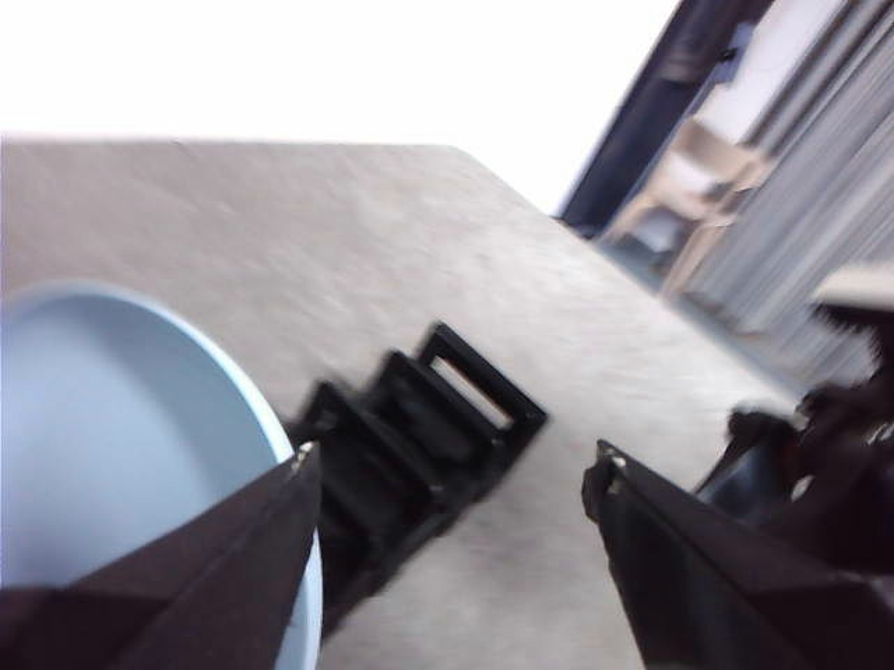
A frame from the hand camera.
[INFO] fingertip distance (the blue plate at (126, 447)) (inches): 7
